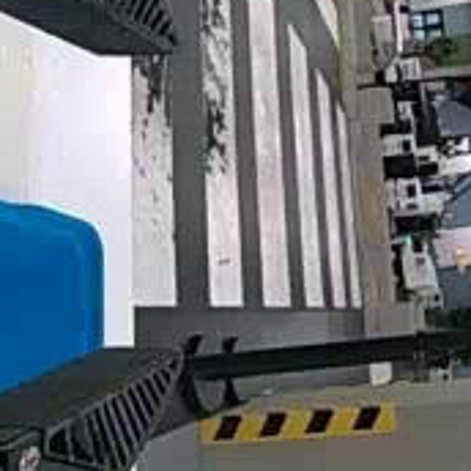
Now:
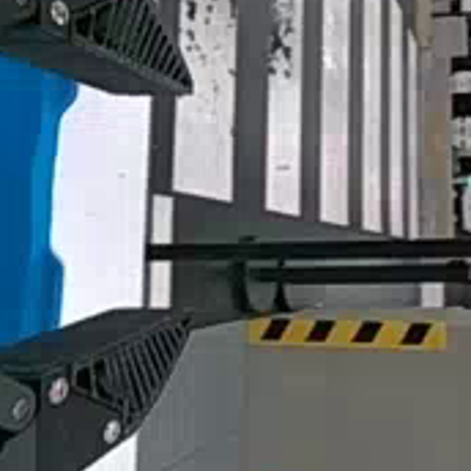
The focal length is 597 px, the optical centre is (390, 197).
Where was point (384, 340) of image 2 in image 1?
[336, 428]
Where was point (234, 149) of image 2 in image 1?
[176, 252]
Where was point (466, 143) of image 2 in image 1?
[401, 204]
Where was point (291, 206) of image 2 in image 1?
[234, 297]
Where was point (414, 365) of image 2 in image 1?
[368, 450]
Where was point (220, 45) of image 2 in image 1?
[156, 155]
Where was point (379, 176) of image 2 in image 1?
[318, 250]
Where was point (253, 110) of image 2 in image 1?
[192, 211]
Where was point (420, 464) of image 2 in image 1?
out of view
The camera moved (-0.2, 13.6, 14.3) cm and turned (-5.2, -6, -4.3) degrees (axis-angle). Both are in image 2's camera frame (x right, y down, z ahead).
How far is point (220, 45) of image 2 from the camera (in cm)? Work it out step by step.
Match in image 1: (156, 155)
Lens distortion: small
With the camera's turn undone = (156, 155) rotated by (5.2, 6, 4.3) degrees = (229, 88)
Shift in y = 88 - 45 = 43 px
Pixels from centre = 88 - 197 = -109 px
Depth = (focal length * move down - pixels from centre * move ahead) / shift = (597 * 13.6 - (-109) * 14.3) / 43 = (8119.2 - (-1558.7)) / 43 = 9677.9 / 43 = 225.1 cm
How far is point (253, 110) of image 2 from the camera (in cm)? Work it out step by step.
Match in image 1: (192, 211)
Lens distortion: small
With the camera's turn undone = (192, 211) rotated by (5.2, 6, 4.3) degrees = (260, 145)
Shift in y = 145 - 110 = 35 px
Pixels from centre = 145 - 197 = -52 px
Depth = (focal length * move down - pixels from centre * move ahead) / shift = (597 * 13.6 - (-52) * 14.3) / 35 = (8119.2 - (-743.6)) / 35 = 8862.8 / 35 = 253.2 cm
